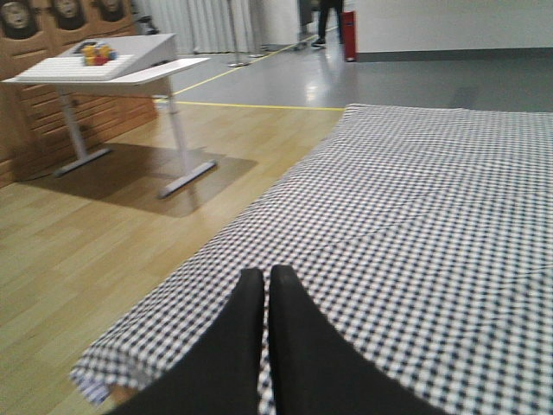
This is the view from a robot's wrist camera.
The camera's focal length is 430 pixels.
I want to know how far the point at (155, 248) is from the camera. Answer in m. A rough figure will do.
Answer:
2.0 metres
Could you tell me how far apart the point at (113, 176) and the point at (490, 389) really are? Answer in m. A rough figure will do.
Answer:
2.6 metres
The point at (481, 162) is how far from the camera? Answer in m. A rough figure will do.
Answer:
1.2 metres
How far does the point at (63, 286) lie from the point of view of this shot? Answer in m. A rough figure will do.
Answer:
1.8 metres
